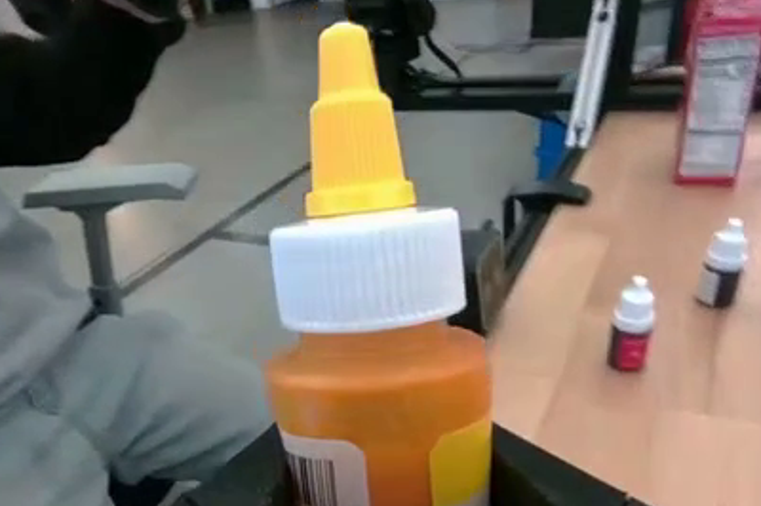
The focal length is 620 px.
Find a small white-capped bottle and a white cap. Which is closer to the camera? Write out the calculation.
Small white-capped bottle: at (729, 244), depth ~ 32.3 cm
White cap: at (366, 267), depth ~ 7.8 cm
Depths: 7.8 < 32.3
Closer to the camera: white cap
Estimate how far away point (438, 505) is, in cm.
8.2
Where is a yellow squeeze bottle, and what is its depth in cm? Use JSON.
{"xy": [379, 385], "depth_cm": 7.7}
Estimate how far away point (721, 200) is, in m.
0.446
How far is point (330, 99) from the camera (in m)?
0.083
